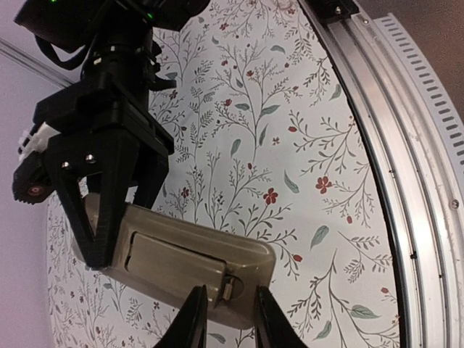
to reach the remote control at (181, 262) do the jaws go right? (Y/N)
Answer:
N
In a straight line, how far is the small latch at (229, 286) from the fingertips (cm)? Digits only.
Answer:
1.6
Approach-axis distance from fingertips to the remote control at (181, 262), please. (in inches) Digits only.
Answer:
0.9
